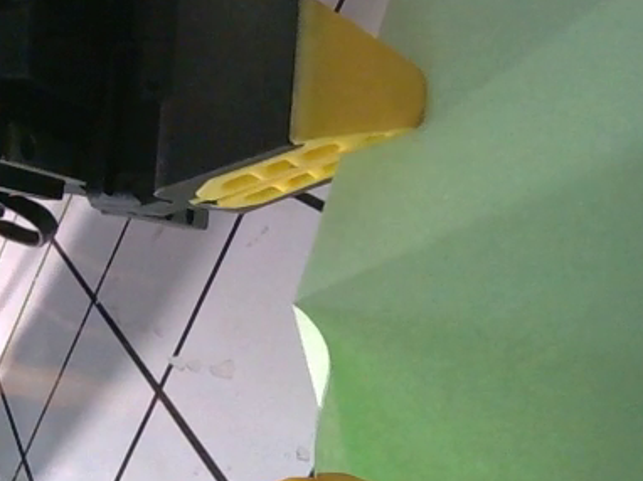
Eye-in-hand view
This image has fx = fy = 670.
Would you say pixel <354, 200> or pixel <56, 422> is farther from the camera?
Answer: pixel <56, 422>
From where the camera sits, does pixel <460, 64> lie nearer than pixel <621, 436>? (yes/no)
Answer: no
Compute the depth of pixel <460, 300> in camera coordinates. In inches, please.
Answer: about 6.1 in
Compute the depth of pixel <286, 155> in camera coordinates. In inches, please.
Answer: about 6.2 in
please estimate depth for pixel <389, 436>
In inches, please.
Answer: about 6.1 in
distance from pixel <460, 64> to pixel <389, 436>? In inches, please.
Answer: about 3.9 in
